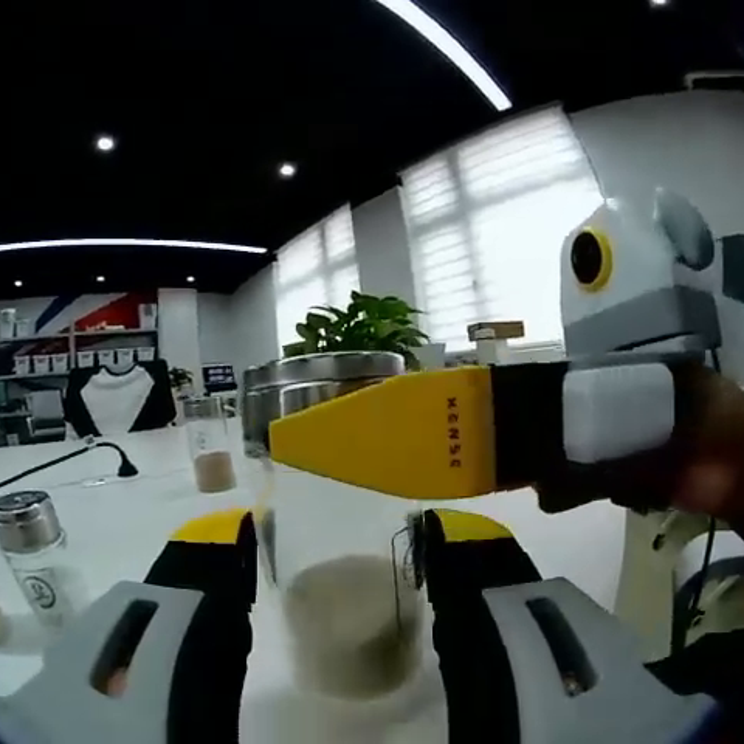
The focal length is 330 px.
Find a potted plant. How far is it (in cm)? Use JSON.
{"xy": [372, 324], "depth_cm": 86.5}
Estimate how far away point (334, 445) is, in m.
0.064
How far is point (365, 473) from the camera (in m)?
0.062
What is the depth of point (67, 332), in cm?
362.8
